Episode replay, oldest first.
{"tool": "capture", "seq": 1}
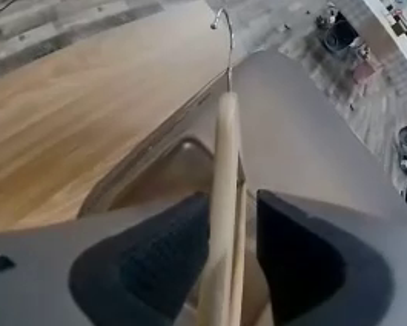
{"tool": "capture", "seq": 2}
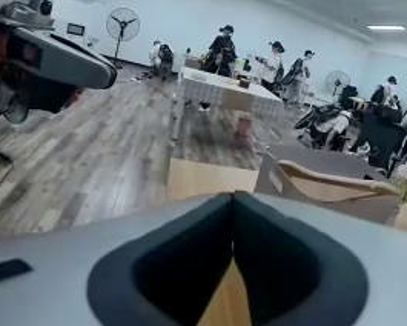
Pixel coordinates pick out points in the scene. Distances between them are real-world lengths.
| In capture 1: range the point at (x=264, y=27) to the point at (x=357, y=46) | 1.89 metres |
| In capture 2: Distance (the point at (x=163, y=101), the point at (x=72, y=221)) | 2.83 metres |
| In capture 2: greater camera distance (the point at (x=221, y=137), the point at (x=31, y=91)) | The point at (x=221, y=137) |
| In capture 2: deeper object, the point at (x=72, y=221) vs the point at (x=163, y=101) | The point at (x=163, y=101) |
